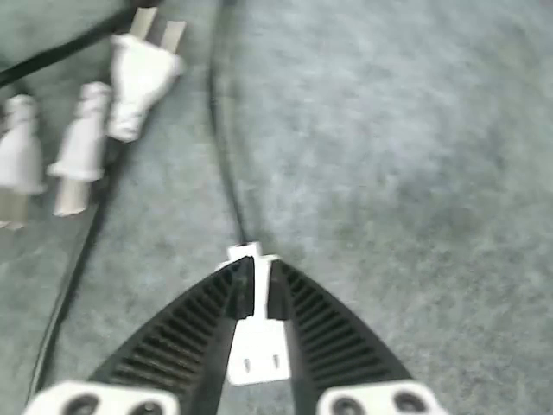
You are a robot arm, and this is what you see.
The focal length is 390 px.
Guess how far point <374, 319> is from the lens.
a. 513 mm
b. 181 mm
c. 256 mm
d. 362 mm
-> b.
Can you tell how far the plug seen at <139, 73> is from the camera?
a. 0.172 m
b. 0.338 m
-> a.
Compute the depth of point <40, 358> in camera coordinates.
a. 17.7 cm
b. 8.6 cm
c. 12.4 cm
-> a.
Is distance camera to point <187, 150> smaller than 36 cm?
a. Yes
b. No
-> a.
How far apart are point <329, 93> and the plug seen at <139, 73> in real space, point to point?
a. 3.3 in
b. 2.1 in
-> a.
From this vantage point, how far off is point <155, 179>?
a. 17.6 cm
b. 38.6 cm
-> a.
